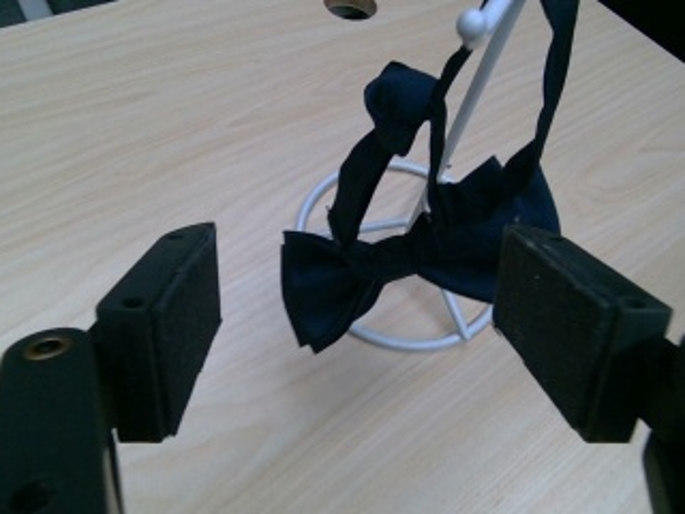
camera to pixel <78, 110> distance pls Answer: It's about 318 mm away.
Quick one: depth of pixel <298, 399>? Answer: Roughly 243 mm from the viewpoint.
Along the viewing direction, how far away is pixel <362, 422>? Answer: Pixel <362, 422> sits about 242 mm away.
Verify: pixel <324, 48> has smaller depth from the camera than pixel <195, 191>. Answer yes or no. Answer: no
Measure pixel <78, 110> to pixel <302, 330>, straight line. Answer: Close to 248 mm.
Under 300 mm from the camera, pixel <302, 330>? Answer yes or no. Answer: yes
